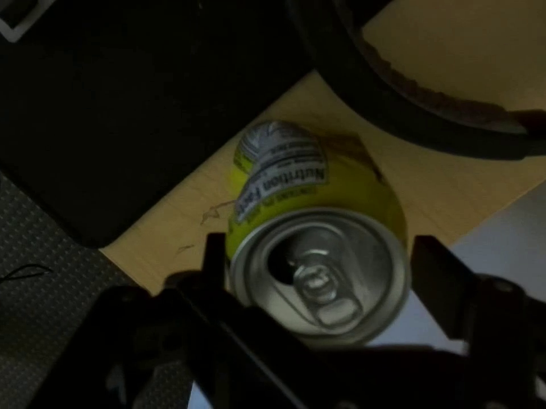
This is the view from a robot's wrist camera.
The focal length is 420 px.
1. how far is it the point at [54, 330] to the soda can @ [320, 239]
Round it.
roughly 1.31 meters
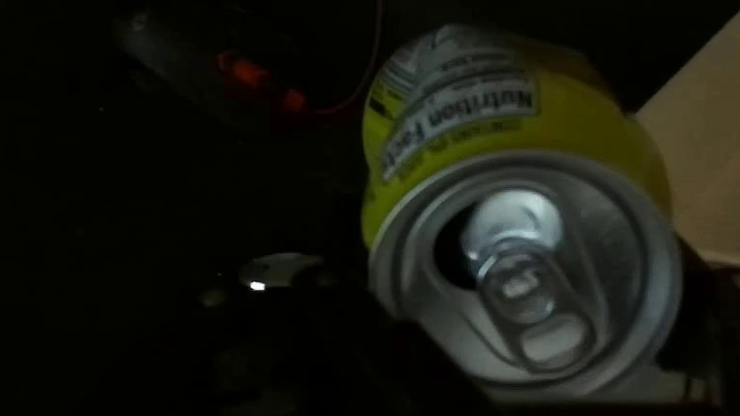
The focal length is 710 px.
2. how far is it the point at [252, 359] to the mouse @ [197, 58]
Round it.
roughly 0.29 meters
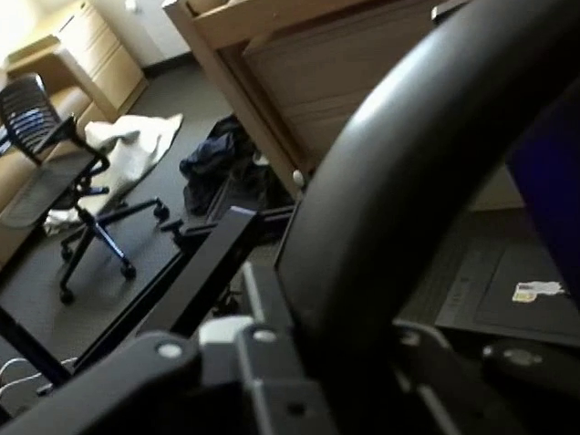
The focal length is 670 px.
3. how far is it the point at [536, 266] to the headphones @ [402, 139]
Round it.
roughly 1.33 meters
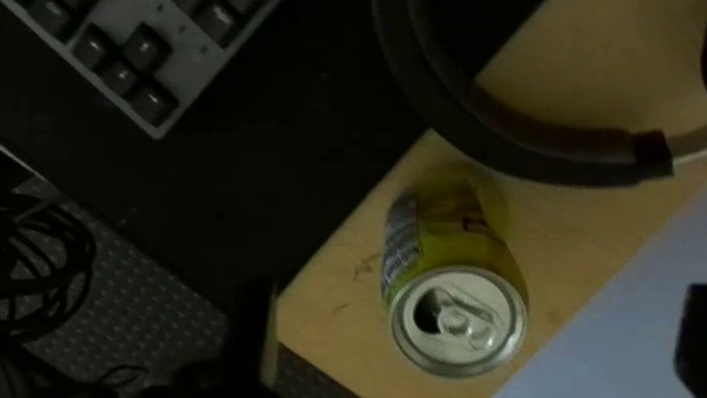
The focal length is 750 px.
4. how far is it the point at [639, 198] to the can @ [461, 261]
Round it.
roughly 0.16 meters
